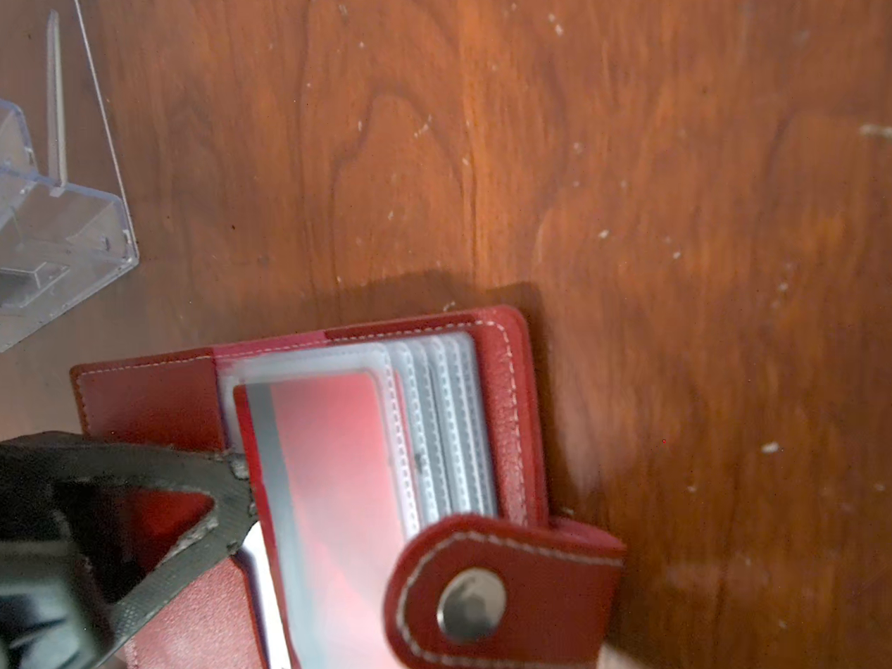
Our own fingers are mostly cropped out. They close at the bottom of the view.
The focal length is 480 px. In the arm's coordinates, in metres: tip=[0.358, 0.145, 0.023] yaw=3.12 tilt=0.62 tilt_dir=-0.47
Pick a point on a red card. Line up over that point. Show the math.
Red card: pixel (337, 514)
Spot straight below the gripper: (511, 594)
Gap right in the picture ≈ -0.034 m
Gap up in the picture ≈ 0.017 m
Picture right, in the arm's axes = (cos(yaw), sin(yaw)) = (cos(3.12), sin(3.12)) = (-1.000, 0.022)
Picture up, in the arm's axes = (-sin(yaw), cos(yaw)) = (-0.022, -1.000)
Move = gap right × picture right + gap up × picture up = -0.034 × (-1.000, 0.022) + 0.017 × (-0.022, -1.000) = (0.034, -0.018) m
New position = tip + move = (0.358, 0.145) + (0.034, -0.018) = (0.392, 0.127) m
Length of the move = √(0.034² + (-0.018)²) = 0.038 m
Lined up before moving (within 0.02 m)? 0.038 ≥ 0.02, so no
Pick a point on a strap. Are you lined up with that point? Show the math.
Strap: pixel (503, 600)
Spot straight below the gripper: (511, 594)
Gap right in the picture ≈ 0.014 m
Gap up in the picture ≈ 0.022 m
Picture right, in the arm's axes = (cos(yaw), sin(yaw)) = (cos(3.12), sin(3.12)) = (-1.000, 0.022)
Picture up, in the arm's axes = (-sin(yaw), cos(yaw)) = (-0.022, -1.000)
Move = gap right × picture right + gap up × picture up = 0.014 × (-1.000, 0.022) + 0.022 × (-0.022, -1.000) = (-0.014, -0.022) m
New position = tip + move = (0.358, 0.145) + (-0.014, -0.022) = (0.344, 0.123) m
Length of the move = √((-0.014)² + (-0.022)²) = 0.026 m
Lined up (within 0.02 m)? 0.026 ≥ 0.02, so no
